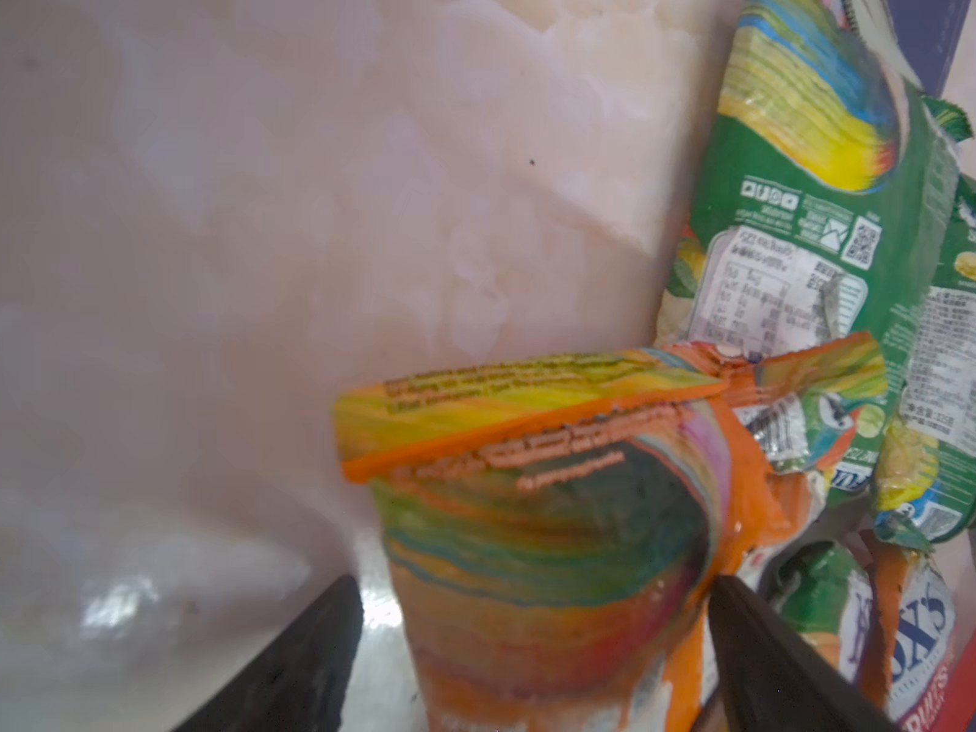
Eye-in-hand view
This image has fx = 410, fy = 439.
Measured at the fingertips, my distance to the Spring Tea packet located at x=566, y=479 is 2in.
